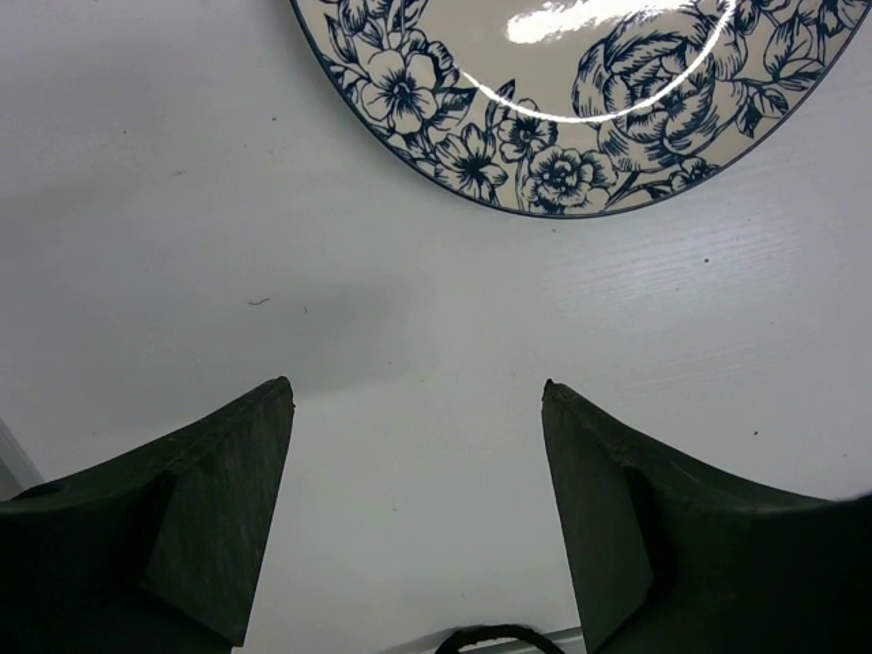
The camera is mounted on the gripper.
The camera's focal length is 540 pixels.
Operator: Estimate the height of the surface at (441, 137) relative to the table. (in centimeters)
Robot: 1.6
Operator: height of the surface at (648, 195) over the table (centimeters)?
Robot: 2.4
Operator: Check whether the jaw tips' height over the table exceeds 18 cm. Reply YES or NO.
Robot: NO.
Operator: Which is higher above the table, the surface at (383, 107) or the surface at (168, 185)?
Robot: surface at (383, 107)
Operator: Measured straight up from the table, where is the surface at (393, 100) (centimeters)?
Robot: 1.7
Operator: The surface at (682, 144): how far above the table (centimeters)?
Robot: 1.6
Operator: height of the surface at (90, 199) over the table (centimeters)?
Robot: 0.0
